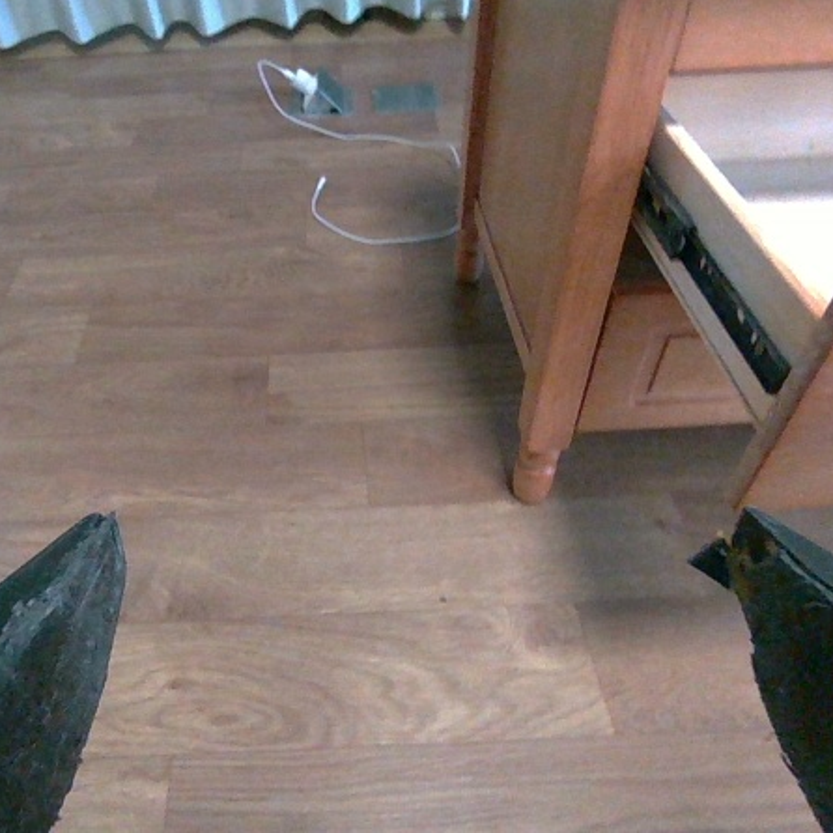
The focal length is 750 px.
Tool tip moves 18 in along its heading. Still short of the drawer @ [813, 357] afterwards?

no

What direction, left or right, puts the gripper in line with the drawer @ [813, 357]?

The drawer @ [813, 357]? right.

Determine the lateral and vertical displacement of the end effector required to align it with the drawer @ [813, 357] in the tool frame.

It's 7.4 in right and 2.8 in down.

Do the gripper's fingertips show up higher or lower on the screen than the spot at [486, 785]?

The gripper's fingertips are higher in the picture.

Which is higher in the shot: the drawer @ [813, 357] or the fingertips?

In the shot, the drawer @ [813, 357] appears higher than the fingertips.

